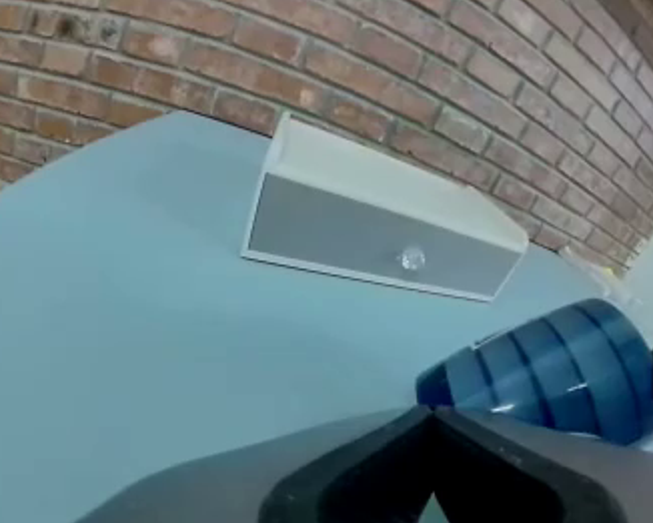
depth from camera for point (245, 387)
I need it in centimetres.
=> 14.4
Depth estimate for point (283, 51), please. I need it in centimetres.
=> 42.7
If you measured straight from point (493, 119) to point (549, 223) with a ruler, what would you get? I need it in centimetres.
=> 30.3
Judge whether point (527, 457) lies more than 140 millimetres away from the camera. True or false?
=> False
